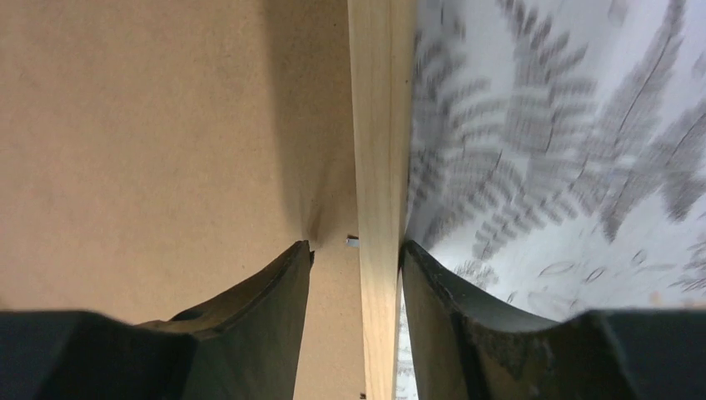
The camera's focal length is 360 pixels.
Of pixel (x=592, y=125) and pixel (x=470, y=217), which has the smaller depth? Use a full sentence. When pixel (x=592, y=125) and pixel (x=470, y=217) are compared by distance to the camera, the closer is pixel (x=592, y=125).
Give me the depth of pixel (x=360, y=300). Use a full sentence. Measured from the camera, pixel (x=360, y=300) is 16.6 centimetres away.
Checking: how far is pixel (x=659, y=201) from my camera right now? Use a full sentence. Pixel (x=659, y=201) sits 11.2 centimetres from the camera.
